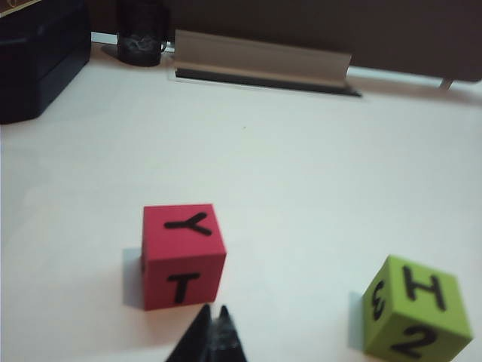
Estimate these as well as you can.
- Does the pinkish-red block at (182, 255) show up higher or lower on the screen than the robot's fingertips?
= higher
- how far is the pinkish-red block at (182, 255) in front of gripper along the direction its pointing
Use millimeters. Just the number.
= 99
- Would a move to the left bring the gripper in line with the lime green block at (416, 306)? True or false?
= false
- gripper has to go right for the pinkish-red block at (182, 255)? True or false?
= false
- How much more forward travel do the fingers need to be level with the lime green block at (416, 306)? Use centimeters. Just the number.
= 9.0
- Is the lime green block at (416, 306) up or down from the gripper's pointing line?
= down
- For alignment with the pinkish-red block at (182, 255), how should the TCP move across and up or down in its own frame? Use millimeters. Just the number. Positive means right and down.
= (-32, 64)
